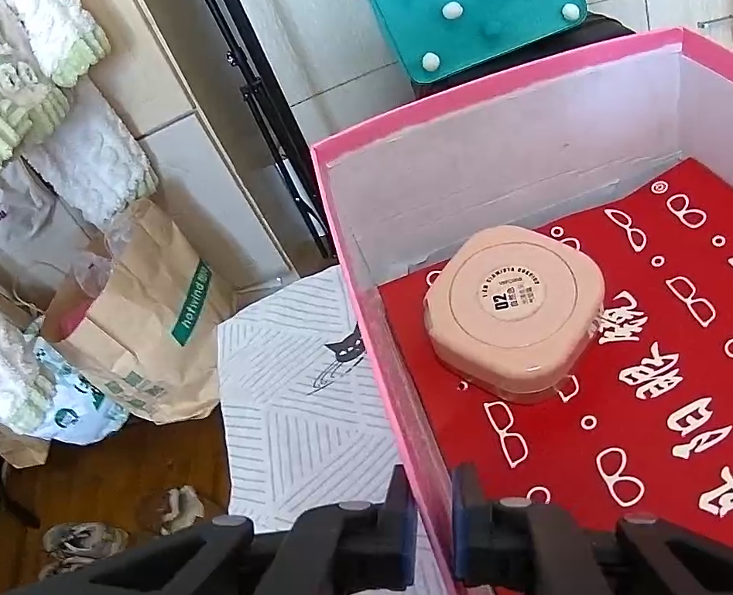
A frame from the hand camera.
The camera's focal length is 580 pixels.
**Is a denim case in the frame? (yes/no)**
No

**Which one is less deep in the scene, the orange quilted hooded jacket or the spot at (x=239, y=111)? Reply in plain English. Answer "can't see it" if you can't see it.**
can't see it

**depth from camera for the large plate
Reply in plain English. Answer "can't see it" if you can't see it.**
can't see it

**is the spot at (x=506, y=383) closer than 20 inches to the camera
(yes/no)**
Yes

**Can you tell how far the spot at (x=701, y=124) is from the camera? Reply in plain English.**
10.5 inches from the camera.

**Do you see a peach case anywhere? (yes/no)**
Yes

